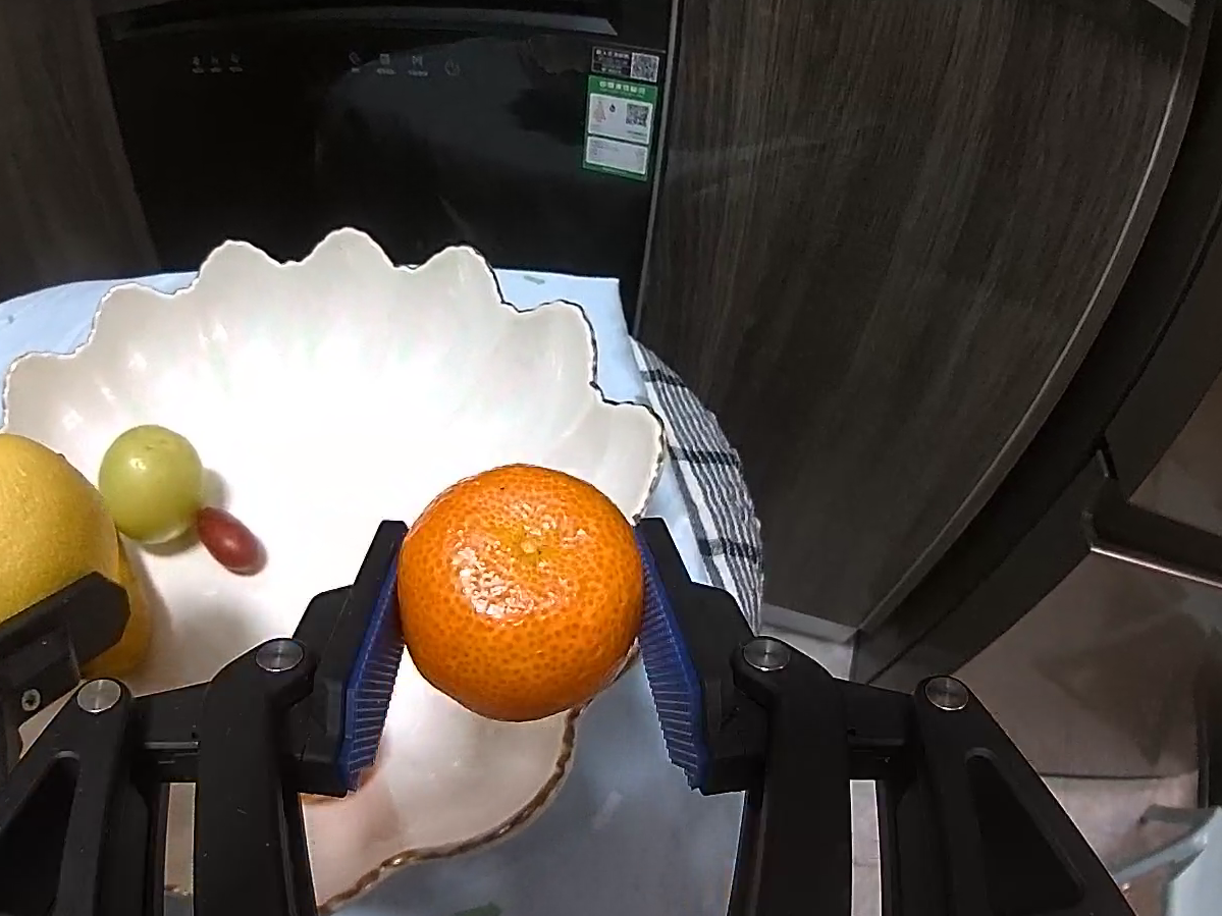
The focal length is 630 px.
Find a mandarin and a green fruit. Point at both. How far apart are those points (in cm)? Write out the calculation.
Mandarin: pixel (519, 572), depth ≈ 9.2 cm
Green fruit: pixel (151, 480), depth ≈ 20.7 cm
Offset in the image plane ≈ 14.0 cm
Depth offset = 20.7 - 9.2 = 11.5 cm
Distance = √(offset in the image plane² + depth offset²) = √(14.0² + 11.5²) = 18.1 cm
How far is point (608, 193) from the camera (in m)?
0.404
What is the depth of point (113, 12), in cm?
46.0
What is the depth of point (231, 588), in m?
0.219
